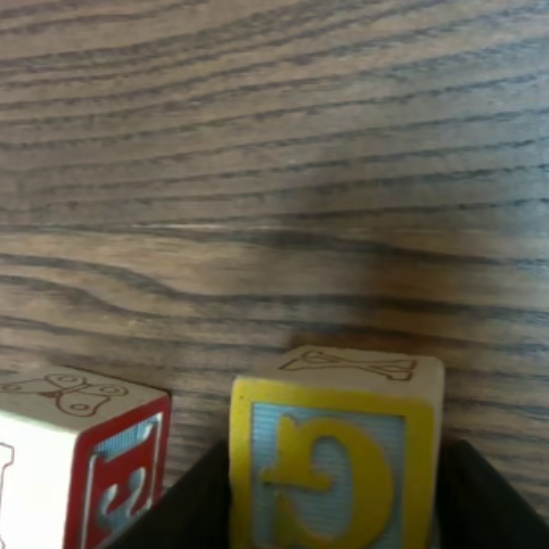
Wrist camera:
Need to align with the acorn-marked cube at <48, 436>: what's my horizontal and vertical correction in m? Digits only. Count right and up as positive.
[-0.046, 0.013]
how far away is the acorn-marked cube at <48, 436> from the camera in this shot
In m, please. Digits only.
0.084
